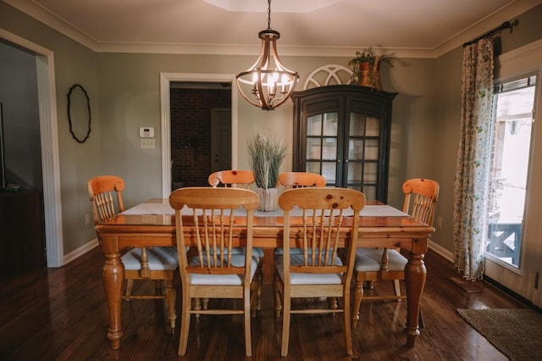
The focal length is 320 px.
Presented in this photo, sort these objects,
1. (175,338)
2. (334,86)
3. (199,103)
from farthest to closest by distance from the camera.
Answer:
(199,103), (334,86), (175,338)

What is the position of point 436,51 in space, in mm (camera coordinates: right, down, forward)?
(1936, -1510, 3770)

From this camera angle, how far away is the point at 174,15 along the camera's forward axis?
2932mm

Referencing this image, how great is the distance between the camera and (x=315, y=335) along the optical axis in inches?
80.0

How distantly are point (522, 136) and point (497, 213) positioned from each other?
71cm

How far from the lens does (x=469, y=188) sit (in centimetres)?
292

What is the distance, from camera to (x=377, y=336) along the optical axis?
204cm

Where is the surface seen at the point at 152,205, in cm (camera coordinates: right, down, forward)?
(-88, 18, 239)

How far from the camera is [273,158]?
2148 millimetres

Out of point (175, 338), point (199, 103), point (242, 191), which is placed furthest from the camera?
point (199, 103)

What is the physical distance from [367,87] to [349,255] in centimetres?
232

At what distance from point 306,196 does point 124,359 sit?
4.45ft

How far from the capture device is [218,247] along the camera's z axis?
2.07 m

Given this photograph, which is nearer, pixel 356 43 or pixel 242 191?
pixel 242 191

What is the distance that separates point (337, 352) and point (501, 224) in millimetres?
2046

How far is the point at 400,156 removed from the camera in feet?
13.1

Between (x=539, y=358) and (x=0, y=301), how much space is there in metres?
3.62

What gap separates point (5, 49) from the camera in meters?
3.26

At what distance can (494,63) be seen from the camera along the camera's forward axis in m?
2.86

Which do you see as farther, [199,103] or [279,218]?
[199,103]

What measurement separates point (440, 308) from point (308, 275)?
1.26 meters

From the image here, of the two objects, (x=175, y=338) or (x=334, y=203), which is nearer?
(x=334, y=203)

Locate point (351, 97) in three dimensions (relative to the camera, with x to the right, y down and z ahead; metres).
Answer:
(0.86, -0.89, 3.48)
